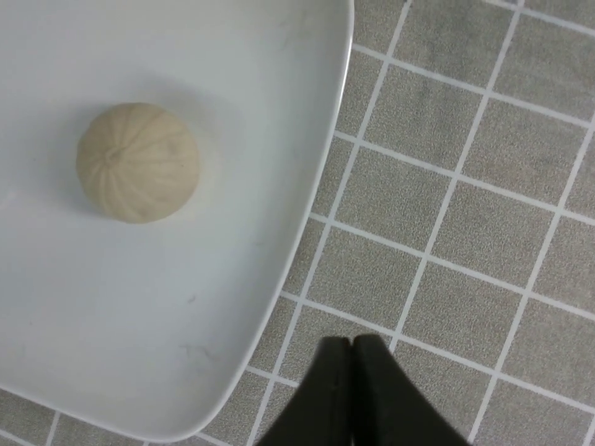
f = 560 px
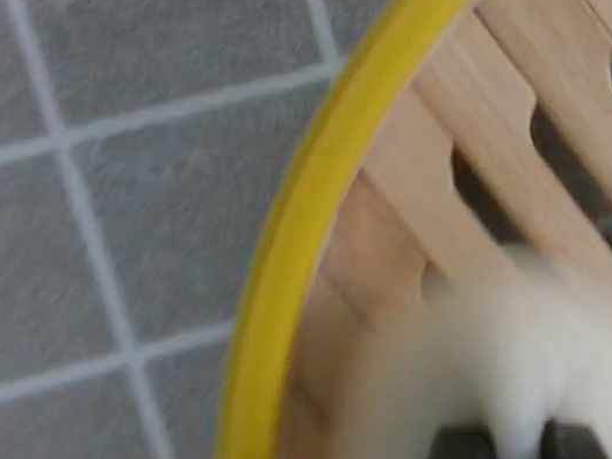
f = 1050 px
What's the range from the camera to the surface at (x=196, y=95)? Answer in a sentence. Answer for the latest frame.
The z-distance from the camera to the surface at (x=196, y=95) is 19.8 cm.
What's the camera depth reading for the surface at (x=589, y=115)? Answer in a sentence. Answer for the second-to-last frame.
The depth of the surface at (x=589, y=115) is 25.3 cm.
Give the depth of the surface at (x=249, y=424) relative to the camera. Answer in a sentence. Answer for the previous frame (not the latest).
The image puts the surface at (x=249, y=424) at a depth of 27.7 cm.
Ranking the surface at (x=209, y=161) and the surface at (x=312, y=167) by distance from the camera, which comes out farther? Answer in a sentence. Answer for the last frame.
Comparing the surface at (x=312, y=167) and the surface at (x=209, y=161), the more distant object is the surface at (x=209, y=161).
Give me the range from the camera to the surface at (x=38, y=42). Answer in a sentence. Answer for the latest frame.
The surface at (x=38, y=42) lies at roughly 20.0 cm from the camera.
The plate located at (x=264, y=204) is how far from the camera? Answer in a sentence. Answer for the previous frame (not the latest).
The camera sees the plate located at (x=264, y=204) at a depth of 27.1 cm.
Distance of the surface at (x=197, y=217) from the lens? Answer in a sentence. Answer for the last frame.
Judging by eye, the surface at (x=197, y=217) is 19.9 cm from the camera.
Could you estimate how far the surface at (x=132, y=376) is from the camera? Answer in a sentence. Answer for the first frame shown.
The depth of the surface at (x=132, y=376) is 27.8 cm.
